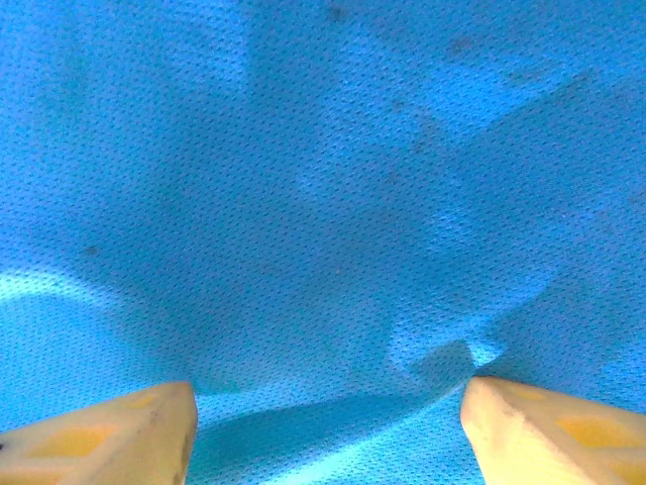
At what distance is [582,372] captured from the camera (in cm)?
8.6

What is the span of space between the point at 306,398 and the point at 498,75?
81mm

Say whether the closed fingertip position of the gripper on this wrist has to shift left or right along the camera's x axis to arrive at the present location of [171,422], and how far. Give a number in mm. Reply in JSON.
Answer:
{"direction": "left", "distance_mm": 34}

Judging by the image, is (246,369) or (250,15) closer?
(250,15)

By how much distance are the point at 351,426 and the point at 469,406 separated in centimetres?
2.8

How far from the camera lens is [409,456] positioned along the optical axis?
98 millimetres

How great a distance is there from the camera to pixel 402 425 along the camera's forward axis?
3.74 inches

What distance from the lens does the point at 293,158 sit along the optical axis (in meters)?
0.078

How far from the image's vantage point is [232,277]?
0.086 metres

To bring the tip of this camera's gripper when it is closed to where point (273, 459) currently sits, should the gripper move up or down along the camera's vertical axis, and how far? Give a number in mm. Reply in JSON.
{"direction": "down", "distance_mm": 18}

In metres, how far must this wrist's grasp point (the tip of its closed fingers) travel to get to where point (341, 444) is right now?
0.014

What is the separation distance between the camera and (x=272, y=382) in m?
0.094

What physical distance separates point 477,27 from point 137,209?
76mm

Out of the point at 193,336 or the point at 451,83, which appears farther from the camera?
the point at 193,336

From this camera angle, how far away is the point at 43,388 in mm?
96

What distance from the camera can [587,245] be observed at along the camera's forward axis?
3.05 inches

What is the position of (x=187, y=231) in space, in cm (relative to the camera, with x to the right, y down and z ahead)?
(-3.0, -0.2, 8.4)

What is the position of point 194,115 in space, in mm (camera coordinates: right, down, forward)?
(-26, -26, 79)

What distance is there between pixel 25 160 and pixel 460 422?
0.112 m

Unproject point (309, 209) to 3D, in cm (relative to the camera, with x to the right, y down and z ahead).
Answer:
(-0.3, -0.7, 8.0)

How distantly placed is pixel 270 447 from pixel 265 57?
0.296 ft

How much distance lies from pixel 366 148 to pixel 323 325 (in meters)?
0.039

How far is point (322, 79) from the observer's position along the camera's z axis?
0.074m

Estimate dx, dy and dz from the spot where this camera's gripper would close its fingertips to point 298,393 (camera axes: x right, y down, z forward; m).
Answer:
(-0.008, 0.000, 0.002)
